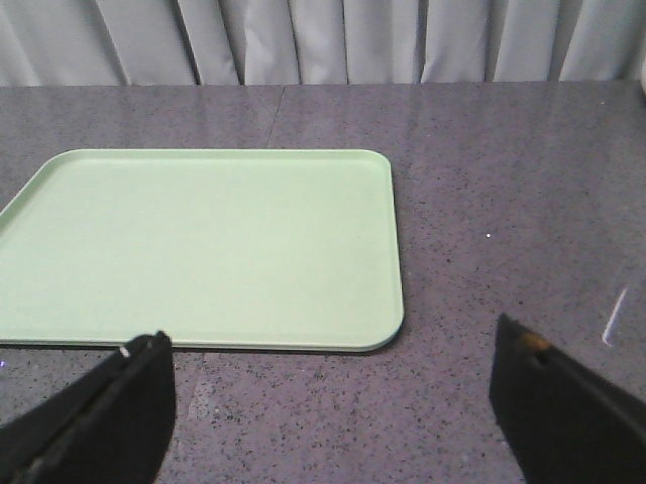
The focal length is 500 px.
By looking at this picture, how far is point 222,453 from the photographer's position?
0.306 meters

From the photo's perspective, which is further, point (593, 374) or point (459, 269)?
point (459, 269)

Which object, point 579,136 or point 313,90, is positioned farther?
point 313,90

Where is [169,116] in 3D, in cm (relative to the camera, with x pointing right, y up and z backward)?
(-19.9, 15.0, -65.8)

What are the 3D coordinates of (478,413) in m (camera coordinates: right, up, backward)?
(0.101, -0.117, -0.318)

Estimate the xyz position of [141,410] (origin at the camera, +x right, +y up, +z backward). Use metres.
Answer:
(-0.035, -0.036, -0.099)

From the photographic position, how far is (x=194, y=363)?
0.356m

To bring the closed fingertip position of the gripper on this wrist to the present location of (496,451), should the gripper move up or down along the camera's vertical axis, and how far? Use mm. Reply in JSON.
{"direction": "down", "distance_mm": 100}

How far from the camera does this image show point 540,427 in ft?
0.307

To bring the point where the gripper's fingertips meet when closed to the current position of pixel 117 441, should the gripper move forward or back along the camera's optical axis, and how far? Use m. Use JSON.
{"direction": "back", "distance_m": 0.027}

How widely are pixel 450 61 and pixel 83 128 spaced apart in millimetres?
494

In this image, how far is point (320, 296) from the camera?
1.302ft

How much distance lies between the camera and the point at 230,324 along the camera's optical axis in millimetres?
379

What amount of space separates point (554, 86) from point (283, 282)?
502 mm

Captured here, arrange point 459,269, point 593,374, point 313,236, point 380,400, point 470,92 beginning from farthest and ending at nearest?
point 470,92
point 313,236
point 459,269
point 380,400
point 593,374

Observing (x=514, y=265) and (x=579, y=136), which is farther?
(x=579, y=136)

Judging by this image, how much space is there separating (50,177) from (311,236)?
0.302 m

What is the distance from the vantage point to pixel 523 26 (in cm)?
65.0

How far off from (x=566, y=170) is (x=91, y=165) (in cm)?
51.4

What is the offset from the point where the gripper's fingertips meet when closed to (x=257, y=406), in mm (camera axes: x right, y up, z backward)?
(-44, -84, -212)

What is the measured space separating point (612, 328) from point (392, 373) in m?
0.166

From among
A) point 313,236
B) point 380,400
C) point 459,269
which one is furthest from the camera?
point 313,236

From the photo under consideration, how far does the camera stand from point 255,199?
0.499 metres

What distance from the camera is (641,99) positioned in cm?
63.8

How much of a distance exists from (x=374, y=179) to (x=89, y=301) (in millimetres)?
291

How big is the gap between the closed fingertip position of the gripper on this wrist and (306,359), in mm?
246

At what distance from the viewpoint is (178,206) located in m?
0.489
